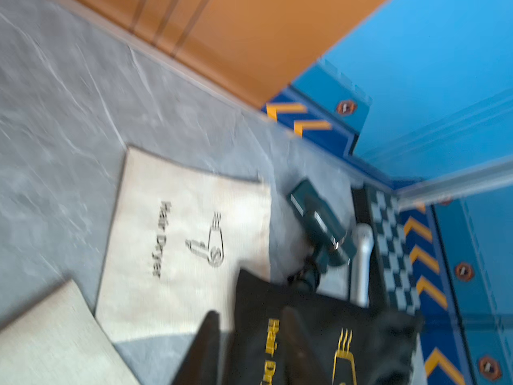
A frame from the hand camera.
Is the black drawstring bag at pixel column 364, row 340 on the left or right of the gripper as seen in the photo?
right
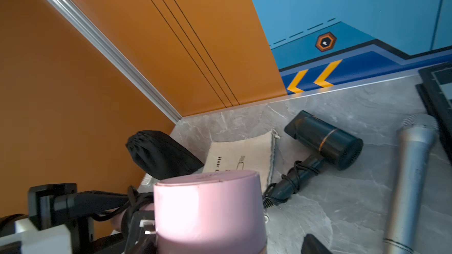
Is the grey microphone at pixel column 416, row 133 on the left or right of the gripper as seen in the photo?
right
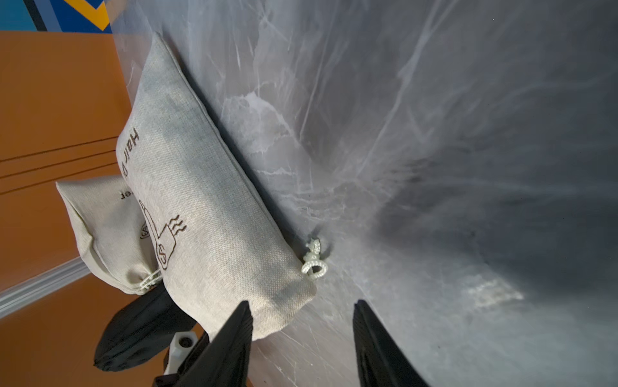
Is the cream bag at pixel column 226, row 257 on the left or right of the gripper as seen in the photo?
left
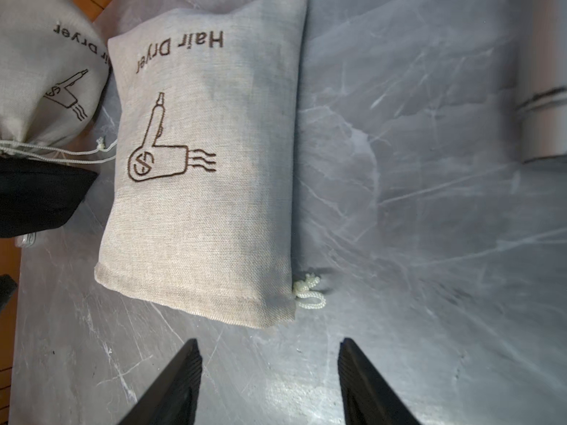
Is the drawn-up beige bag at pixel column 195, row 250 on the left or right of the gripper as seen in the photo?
left
